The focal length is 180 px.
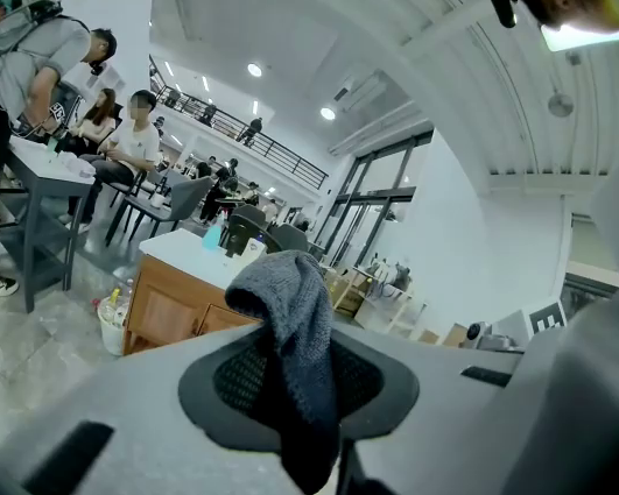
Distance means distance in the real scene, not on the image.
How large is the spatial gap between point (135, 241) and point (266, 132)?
604.2 cm

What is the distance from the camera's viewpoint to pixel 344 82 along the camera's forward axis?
11.513 ft

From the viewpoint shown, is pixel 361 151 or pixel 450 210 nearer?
pixel 450 210

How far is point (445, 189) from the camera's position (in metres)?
2.393

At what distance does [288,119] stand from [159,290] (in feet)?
23.309

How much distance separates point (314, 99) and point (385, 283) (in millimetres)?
5888

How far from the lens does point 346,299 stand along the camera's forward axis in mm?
2713

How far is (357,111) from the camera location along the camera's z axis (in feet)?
14.774

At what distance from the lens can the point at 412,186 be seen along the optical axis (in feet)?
11.003

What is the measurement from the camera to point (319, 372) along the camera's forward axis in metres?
0.090

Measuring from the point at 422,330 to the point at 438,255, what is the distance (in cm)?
101.2

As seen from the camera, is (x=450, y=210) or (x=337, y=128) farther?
(x=337, y=128)

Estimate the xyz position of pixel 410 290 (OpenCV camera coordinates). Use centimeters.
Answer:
(115.5, 50.0, 187.3)

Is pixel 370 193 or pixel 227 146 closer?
pixel 370 193

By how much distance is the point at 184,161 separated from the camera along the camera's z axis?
464.2 centimetres

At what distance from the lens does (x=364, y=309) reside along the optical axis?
2.693 metres

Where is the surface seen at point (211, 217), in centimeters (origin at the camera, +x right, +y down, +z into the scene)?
(-189.2, -57.4, 308.1)
